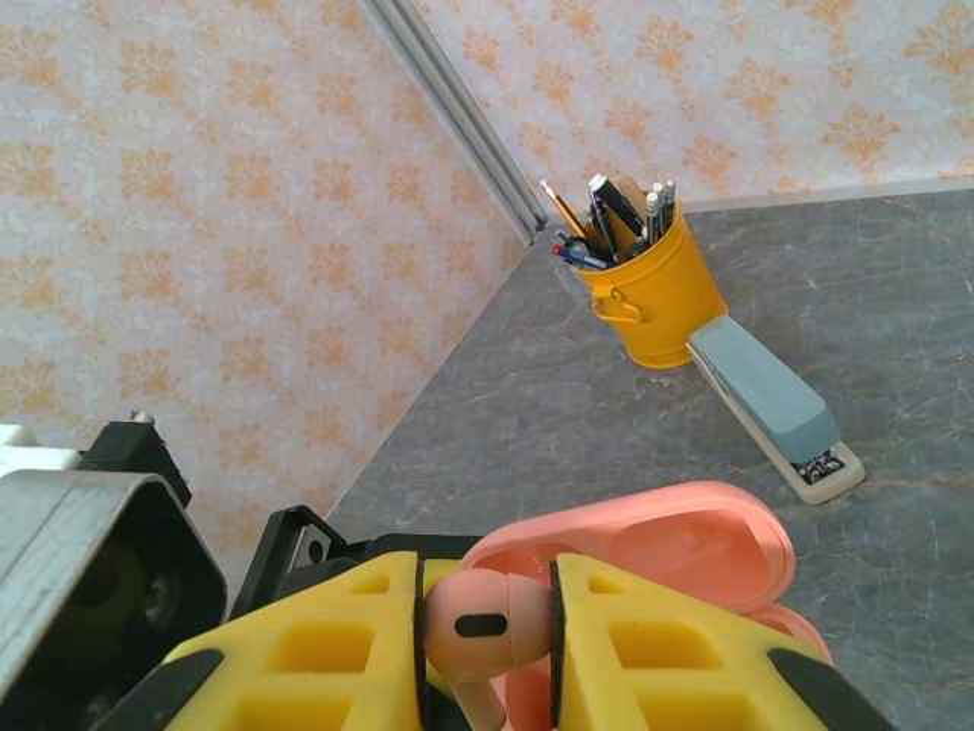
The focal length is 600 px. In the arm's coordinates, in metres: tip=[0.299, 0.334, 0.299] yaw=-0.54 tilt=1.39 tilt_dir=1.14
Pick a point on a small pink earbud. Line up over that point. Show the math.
Small pink earbud: pixel (483, 609)
Spot straight below the gripper: (495, 584)
Offset right in the picture ≈ 0.003 m
Offset up in the picture ≈ -0.009 m
Picture right, in the arm's axes = (cos(yaw), sin(yaw)) = (cos(-0.54), sin(-0.54)) = (0.858, -0.514)
Picture up, in the arm's axes = (-sin(yaw), cos(yaw)) = (0.514, 0.858)
Move = offset right * picture right + offset up * picture up = 0.003 * (0.858, -0.514) + (-0.009) * (0.514, 0.858) = (-0.002, -0.009) m
Goal = tip + move = (0.299, 0.334) + (-0.002, -0.009) = (0.297, 0.325) m
Distance to move = sqrt((-0.002)^2 + (-0.009)^2) = 0.009 m
Lined up before moving (within 0.02 m)? 0.009 < 0.02, so yes
